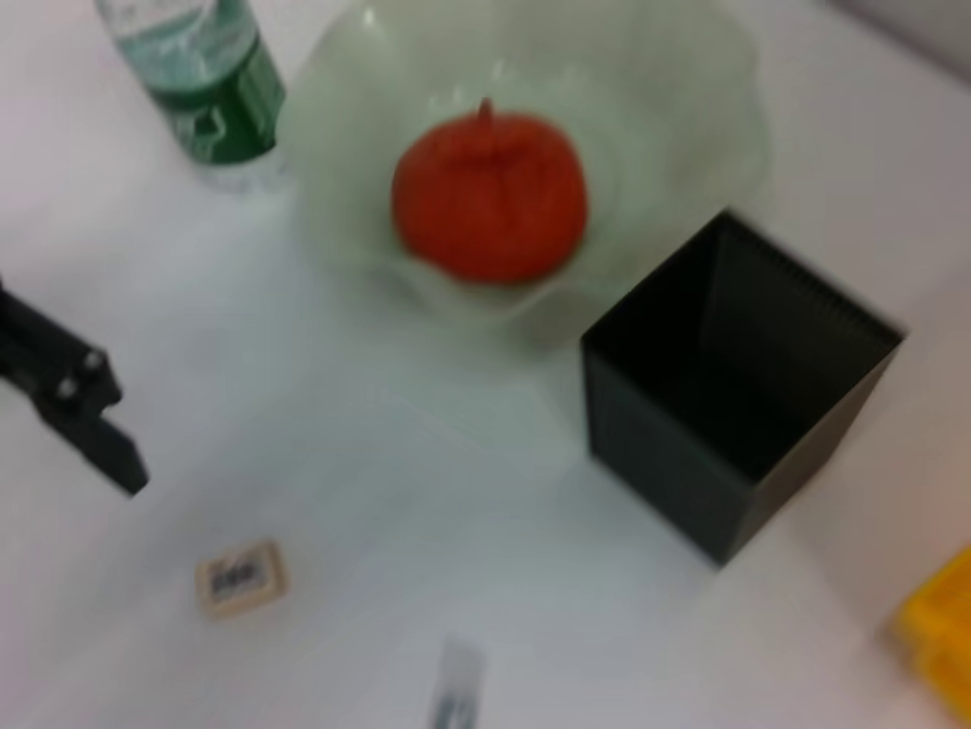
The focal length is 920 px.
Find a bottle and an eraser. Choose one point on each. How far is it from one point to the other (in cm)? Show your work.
Bottle: pixel (197, 53), depth ≈ 39.2 cm
Eraser: pixel (240, 580), depth ≈ 37.2 cm
Offset across the image ≈ 22.0 cm
Depth offset = 39.2 - 37.2 = 2.0 cm
Total distance = √(offset across the image² + depth offset²) = √(22.0² + 2.0²) = 22.1 cm
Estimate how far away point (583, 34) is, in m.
0.464
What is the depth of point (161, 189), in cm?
48.4
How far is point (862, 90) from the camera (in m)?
0.464
